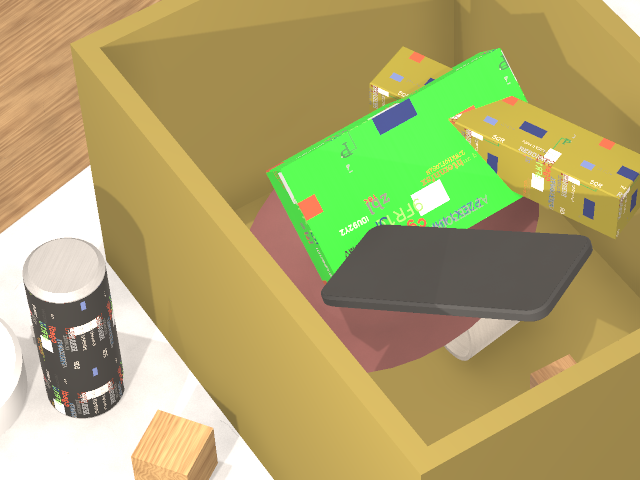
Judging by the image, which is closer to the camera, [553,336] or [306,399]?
[306,399]

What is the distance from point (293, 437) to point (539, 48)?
12.75 inches

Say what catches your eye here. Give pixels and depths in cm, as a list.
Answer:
- block (175, 450): 166.4 cm

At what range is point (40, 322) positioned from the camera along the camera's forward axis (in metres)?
1.657

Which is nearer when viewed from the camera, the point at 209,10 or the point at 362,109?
the point at 209,10

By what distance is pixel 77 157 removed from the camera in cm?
286.7

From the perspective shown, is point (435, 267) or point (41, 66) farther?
point (41, 66)

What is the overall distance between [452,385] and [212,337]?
17.4 centimetres

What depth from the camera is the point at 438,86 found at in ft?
5.417

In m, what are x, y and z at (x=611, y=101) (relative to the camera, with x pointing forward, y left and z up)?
(1.676, -0.189, 0.090)

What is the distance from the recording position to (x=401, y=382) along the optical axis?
1737mm

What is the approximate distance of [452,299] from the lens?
1539 mm

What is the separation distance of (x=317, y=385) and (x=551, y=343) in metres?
0.283

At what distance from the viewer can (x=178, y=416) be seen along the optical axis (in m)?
1.681

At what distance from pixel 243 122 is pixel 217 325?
0.189 metres

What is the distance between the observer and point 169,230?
1644mm

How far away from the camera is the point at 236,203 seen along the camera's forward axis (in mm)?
1835

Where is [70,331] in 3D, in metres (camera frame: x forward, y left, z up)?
(1.654, 0.159, -0.058)
